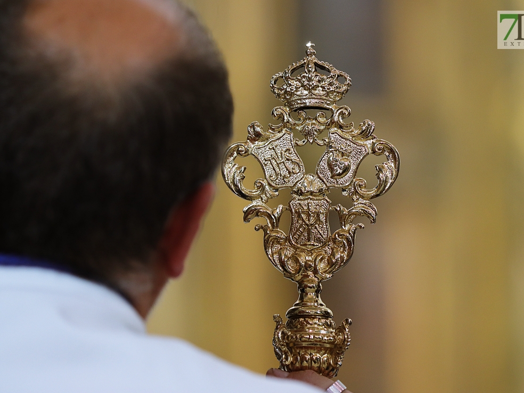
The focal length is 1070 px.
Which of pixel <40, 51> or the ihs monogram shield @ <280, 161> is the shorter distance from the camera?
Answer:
Pixel <40, 51>
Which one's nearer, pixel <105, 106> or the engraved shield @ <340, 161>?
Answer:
Pixel <105, 106>
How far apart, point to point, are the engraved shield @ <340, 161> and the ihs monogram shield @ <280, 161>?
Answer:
48 mm
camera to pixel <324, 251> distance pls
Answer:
849 mm
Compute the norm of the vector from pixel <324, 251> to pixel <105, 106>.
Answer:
397 mm
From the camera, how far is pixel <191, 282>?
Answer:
978 mm
